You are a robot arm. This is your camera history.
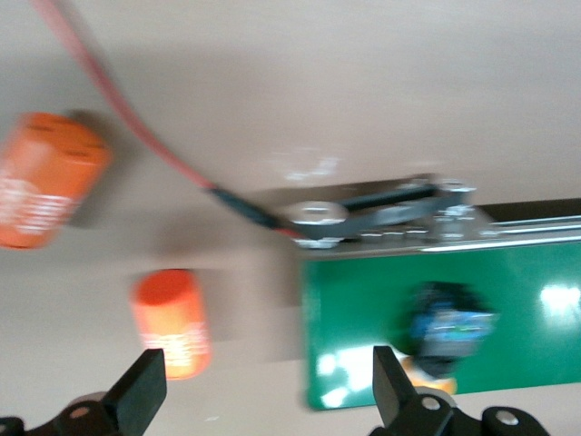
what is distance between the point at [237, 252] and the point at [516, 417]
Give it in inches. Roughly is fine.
about 9 inches
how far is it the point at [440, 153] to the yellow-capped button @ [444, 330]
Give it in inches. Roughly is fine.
about 5 inches
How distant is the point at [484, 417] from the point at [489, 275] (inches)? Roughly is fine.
about 6 inches
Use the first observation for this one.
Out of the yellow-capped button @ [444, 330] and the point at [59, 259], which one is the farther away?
the point at [59, 259]
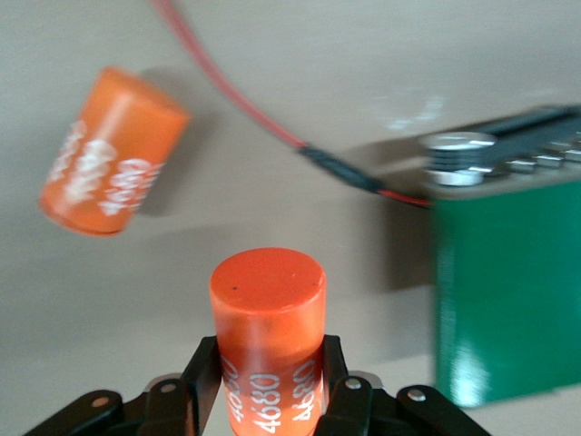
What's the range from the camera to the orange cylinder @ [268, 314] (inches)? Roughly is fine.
about 5 inches
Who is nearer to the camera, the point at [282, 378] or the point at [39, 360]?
the point at [282, 378]
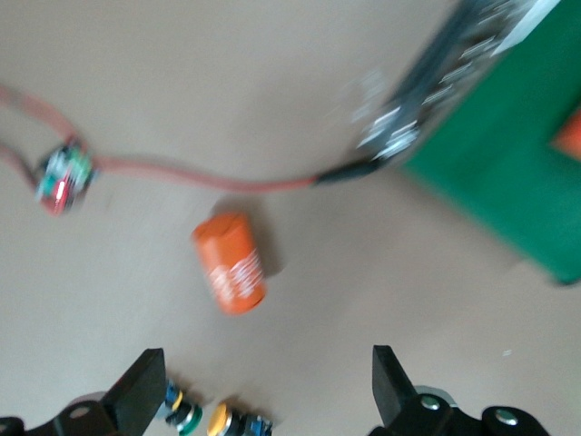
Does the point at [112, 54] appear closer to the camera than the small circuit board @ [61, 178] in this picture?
yes
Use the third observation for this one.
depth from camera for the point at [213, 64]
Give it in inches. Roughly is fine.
about 10 inches
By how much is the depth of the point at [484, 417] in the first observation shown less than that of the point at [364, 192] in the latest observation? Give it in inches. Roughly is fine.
7 inches
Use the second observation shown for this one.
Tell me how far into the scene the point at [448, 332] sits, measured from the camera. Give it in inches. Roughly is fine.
about 8 inches
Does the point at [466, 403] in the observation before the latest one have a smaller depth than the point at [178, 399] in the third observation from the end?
yes
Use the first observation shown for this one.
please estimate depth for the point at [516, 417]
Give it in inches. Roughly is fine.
about 4 inches
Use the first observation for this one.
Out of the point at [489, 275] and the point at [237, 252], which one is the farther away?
the point at [237, 252]
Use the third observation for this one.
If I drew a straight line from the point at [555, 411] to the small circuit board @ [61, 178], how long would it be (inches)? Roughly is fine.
about 22 inches
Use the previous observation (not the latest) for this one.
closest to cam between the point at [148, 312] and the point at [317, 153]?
the point at [317, 153]
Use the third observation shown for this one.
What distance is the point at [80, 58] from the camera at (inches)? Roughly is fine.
about 10 inches
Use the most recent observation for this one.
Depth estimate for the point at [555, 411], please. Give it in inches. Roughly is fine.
about 16 inches
